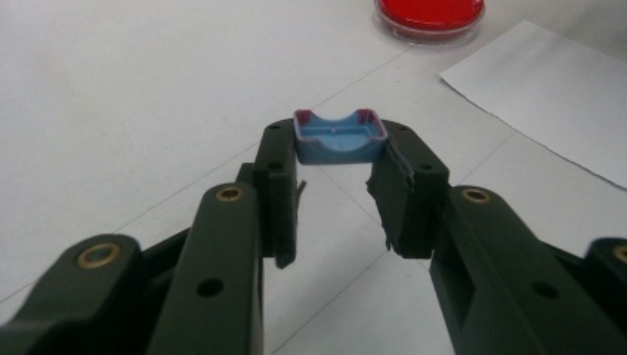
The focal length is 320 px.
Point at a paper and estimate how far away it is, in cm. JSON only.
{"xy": [540, 80], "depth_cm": 20.2}
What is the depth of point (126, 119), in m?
0.195
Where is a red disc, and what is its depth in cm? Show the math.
Pixel: (429, 15)
Opposite edges: (386, 15), (479, 15)
Apparent span = 479 - 386 = 93 px
Actual span ≈ 6.5 cm
Depth = focal length × actual span / apparent span = 320 × 6.5 / 93 = 22.4 cm
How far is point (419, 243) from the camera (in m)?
0.089
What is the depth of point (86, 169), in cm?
17.4
